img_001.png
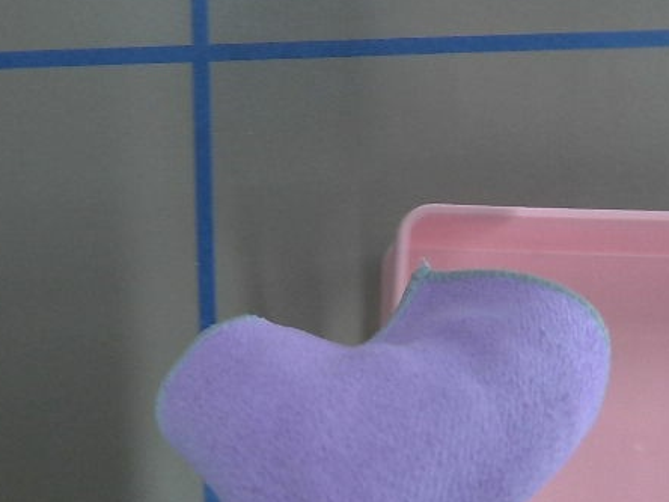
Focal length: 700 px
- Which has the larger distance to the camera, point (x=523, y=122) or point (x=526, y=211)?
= point (x=523, y=122)
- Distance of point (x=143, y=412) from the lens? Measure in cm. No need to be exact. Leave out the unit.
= 39
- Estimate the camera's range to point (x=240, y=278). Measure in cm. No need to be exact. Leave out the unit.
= 40
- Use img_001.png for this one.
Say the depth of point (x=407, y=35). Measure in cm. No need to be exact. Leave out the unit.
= 42
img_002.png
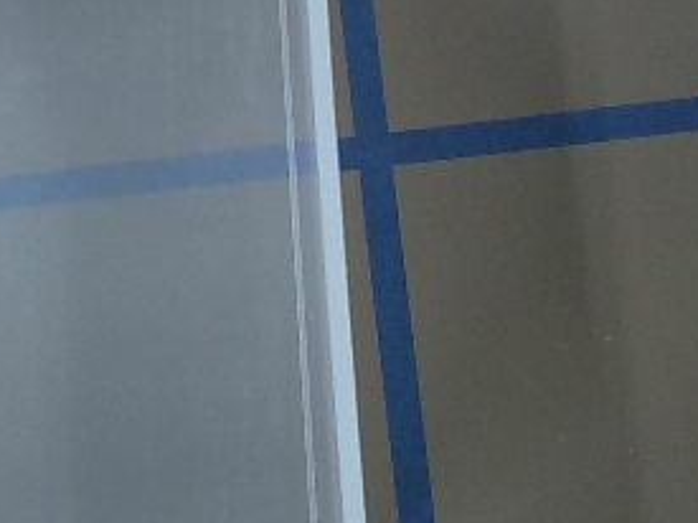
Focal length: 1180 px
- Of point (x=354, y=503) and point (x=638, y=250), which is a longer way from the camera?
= point (x=638, y=250)
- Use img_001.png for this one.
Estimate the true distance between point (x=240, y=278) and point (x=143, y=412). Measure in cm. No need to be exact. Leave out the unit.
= 10
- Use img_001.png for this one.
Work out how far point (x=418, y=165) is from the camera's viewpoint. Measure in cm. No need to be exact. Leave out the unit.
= 42
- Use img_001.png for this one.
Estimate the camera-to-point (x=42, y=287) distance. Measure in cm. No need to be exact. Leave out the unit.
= 39
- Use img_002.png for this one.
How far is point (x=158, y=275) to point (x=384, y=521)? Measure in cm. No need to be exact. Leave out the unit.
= 9
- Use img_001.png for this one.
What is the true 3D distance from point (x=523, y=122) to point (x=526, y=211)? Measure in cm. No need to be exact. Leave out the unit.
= 10
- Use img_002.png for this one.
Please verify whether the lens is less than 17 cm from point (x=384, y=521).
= No
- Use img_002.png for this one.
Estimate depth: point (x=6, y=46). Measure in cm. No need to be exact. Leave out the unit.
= 35
